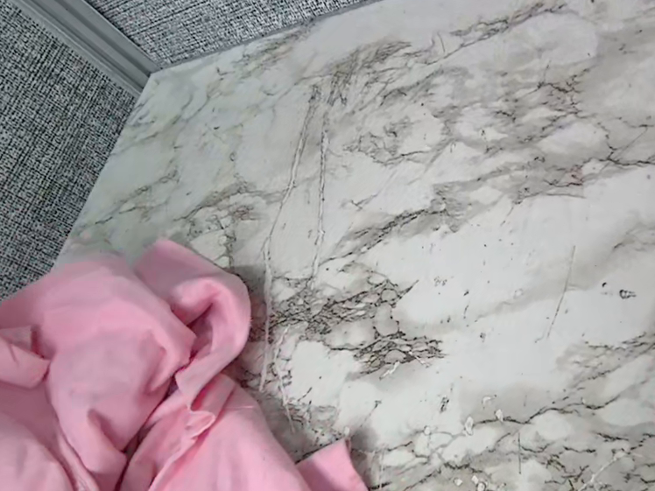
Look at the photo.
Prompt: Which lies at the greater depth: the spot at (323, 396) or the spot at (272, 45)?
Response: The spot at (272, 45) lies farther out.

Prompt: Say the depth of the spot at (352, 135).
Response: Close to 50.2 cm.

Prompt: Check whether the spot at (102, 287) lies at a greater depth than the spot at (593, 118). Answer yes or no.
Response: yes

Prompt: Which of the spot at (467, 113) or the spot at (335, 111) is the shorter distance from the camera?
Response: The spot at (467, 113) is closest.

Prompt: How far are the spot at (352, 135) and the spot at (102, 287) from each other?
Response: Somewhere around 21.7 cm.

